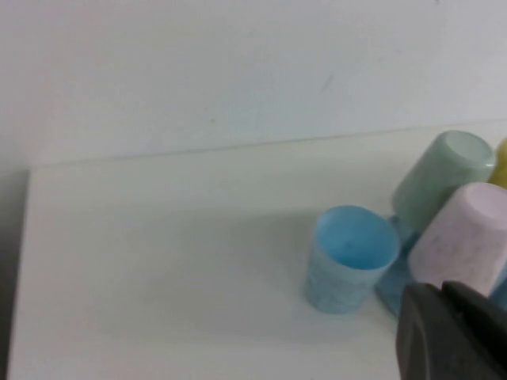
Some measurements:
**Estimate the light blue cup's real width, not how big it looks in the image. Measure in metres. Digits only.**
0.069

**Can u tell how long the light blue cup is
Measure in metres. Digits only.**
0.104

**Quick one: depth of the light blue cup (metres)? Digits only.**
0.489

